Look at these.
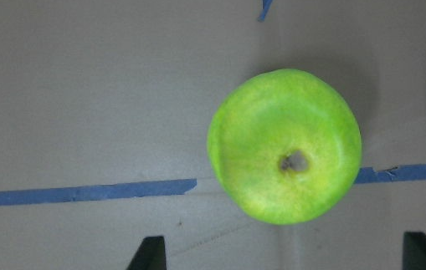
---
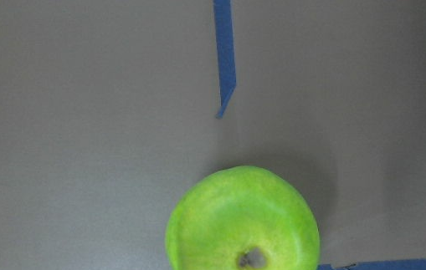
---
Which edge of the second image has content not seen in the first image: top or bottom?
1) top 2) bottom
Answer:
1
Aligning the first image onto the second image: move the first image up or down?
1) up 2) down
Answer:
2
